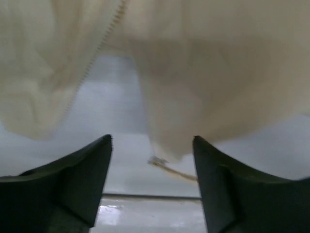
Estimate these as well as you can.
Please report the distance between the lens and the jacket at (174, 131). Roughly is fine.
0.20m
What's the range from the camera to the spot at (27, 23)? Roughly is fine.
0.14m
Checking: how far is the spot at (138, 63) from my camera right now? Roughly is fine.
0.16m
